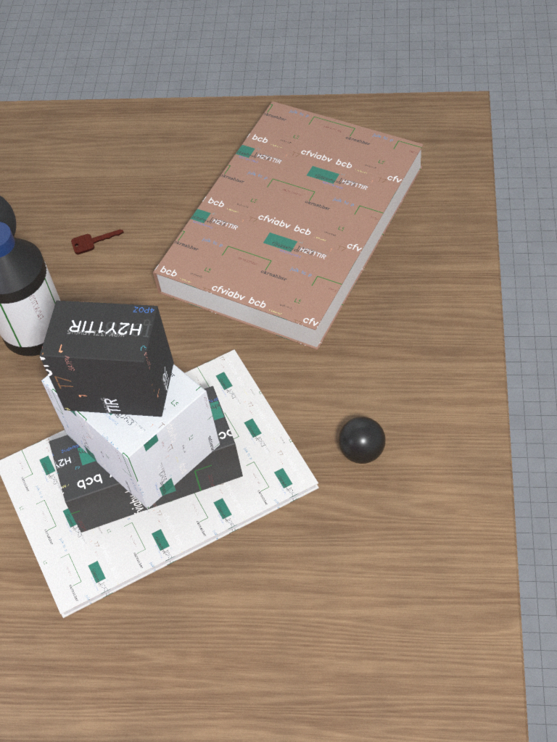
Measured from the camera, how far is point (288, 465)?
0.94 m

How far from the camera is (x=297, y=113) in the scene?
1148mm

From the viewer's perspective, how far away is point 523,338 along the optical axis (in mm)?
2073

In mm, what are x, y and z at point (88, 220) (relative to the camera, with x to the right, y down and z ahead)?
(-194, -153, 1133)

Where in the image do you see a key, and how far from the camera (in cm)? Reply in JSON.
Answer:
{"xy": [88, 241], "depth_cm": 111.2}

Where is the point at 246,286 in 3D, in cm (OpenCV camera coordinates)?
(-2.9, -7.8, 102.6)

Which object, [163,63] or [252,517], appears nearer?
[252,517]

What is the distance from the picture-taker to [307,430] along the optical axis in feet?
3.19

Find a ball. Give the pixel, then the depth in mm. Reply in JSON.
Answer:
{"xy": [362, 440], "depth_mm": 918}

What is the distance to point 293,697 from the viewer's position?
841mm

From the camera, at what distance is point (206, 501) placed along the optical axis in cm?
93.1

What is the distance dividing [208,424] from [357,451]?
5.34 inches

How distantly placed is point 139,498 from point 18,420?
19.7cm

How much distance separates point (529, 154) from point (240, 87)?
2.195 ft

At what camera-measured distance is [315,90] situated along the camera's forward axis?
8.190 feet

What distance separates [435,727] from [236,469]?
25.8cm

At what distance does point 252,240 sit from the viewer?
3.468 ft

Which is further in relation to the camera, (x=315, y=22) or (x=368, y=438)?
(x=315, y=22)

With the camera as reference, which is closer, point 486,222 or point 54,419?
point 54,419
